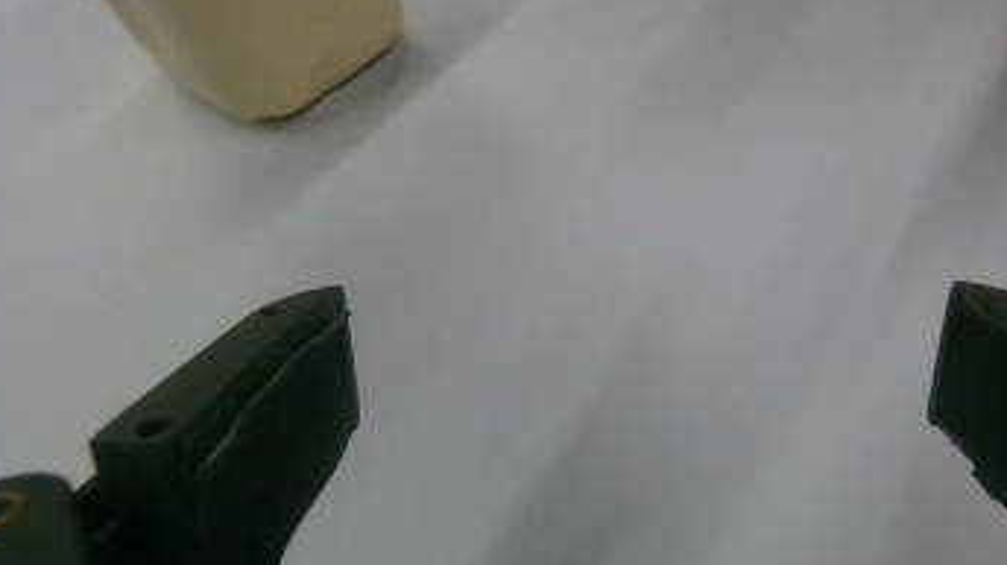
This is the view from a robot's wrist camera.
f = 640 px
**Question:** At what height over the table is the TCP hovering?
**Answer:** 66 millimeters

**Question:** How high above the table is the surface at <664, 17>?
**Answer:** 0 millimeters

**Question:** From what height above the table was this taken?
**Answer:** 165 millimeters

